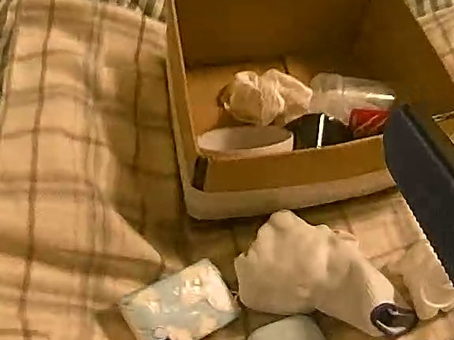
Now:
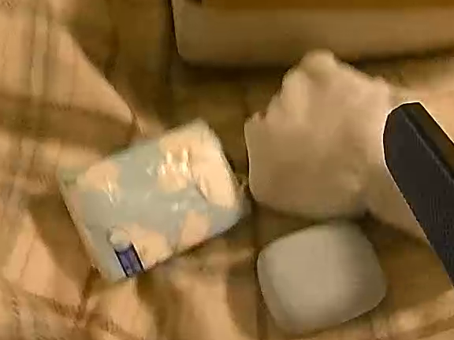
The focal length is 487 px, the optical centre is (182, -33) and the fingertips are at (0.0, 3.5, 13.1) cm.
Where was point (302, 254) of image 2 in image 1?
[275, 336]
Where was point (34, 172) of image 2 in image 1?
[98, 297]
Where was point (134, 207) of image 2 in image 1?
[168, 315]
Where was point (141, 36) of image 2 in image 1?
[161, 202]
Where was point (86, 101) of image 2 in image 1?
[132, 253]
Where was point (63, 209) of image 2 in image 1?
[121, 319]
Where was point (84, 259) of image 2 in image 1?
out of view
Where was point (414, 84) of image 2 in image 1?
[354, 219]
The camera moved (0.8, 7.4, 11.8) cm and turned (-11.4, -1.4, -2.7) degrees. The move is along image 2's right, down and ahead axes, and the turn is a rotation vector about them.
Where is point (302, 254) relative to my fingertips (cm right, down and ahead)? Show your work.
Match in image 1: (275, 336)
Lens distortion: too large to triangulate
Estimated depth ≈ 16.7 cm
Right of the camera ≈ 4.8 cm
Down from the camera ≈ 11.6 cm
Offset = (right, down, depth) - fingertips = (4.8, 11.6, 16.7) - (0.0, 3.5, 13.1) = (4.8, 8.1, 3.6) cm
If I closed now, would that point be between the fingertips? no
